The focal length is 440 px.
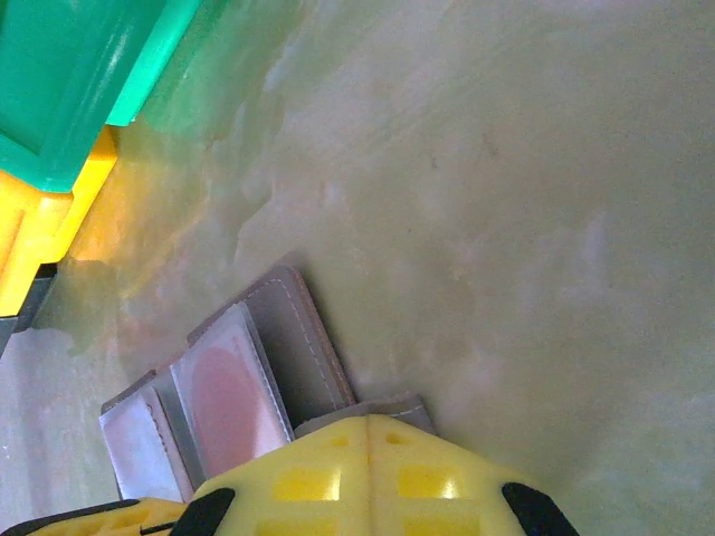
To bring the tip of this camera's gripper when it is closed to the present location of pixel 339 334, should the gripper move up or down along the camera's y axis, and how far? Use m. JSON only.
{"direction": "up", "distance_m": 0.021}

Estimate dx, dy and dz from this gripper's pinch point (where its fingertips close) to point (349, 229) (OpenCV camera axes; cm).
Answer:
(-0.4, -4.5, 0.6)

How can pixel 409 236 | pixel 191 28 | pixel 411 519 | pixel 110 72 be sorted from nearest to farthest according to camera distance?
1. pixel 411 519
2. pixel 409 236
3. pixel 110 72
4. pixel 191 28

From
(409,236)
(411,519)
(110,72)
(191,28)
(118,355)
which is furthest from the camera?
(118,355)

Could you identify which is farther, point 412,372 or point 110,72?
point 110,72

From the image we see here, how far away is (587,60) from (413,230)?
0.132 ft

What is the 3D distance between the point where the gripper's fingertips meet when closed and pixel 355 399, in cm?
1.2

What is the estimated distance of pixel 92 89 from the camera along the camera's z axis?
11.4 centimetres

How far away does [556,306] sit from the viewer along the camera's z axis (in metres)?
0.071

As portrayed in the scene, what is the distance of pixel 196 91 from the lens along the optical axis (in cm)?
13.7

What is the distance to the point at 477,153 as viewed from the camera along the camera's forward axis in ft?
0.253

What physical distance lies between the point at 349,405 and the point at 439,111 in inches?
2.59

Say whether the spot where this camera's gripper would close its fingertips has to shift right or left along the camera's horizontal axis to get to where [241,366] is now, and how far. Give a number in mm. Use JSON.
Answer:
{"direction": "left", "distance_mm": 31}

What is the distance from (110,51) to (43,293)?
22.9 centimetres

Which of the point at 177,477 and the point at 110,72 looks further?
the point at 177,477

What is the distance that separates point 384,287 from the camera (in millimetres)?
94

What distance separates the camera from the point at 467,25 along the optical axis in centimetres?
7.6

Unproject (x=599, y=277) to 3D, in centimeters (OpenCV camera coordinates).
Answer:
(3.7, 0.1, 6.6)

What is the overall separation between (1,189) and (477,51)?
15.4cm

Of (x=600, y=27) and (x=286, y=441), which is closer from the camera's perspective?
(x=600, y=27)

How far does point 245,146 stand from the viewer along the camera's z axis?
12.2 cm

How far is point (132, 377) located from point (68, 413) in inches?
4.68

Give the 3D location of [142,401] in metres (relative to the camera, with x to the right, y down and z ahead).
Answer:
(-0.078, 0.048, 0.155)

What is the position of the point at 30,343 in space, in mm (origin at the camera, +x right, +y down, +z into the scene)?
(-247, 56, 321)

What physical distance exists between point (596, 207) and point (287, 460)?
0.208ft

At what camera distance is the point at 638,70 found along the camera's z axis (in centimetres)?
6.0

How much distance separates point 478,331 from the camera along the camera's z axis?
0.080 m
